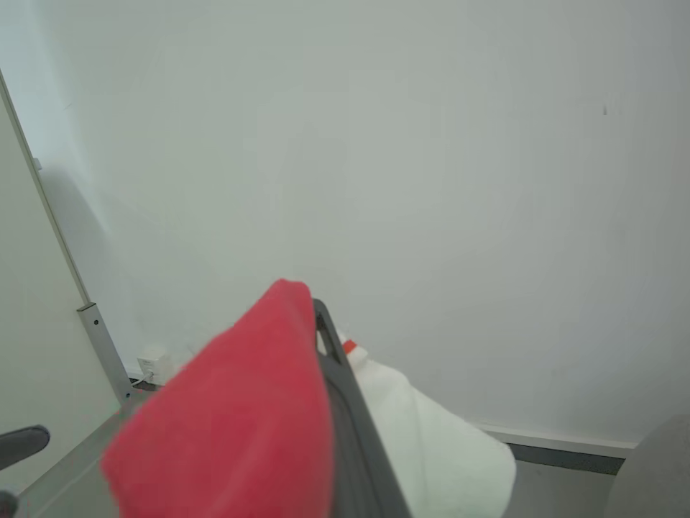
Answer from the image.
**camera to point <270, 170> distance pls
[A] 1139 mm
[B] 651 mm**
B

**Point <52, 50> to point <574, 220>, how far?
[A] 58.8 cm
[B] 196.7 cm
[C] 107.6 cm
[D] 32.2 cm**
C

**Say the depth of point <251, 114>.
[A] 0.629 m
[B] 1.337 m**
A

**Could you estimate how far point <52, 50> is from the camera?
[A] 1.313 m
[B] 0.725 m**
B

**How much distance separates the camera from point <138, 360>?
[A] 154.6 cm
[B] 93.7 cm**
B

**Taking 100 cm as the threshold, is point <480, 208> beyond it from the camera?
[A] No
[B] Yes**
A

